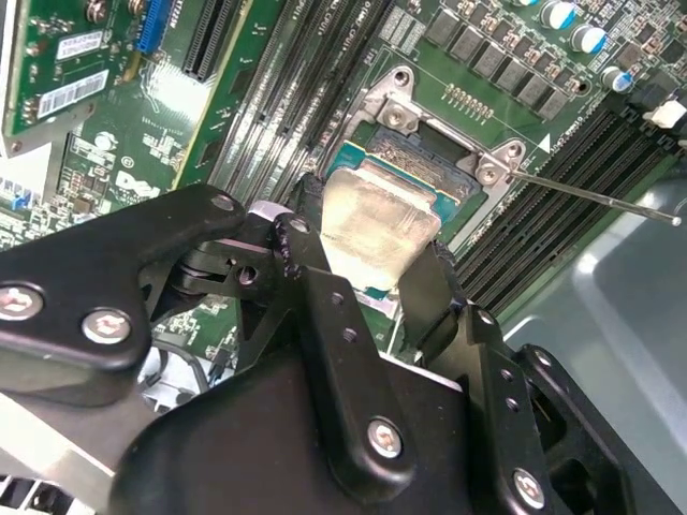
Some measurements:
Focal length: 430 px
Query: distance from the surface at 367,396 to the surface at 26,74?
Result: Roughly 105 mm.
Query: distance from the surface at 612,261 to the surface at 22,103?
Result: Roughly 222 mm.
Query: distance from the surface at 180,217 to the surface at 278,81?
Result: Roughly 90 mm.
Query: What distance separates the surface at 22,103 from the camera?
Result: 102 mm or so.
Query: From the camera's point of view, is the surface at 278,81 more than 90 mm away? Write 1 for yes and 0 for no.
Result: 1
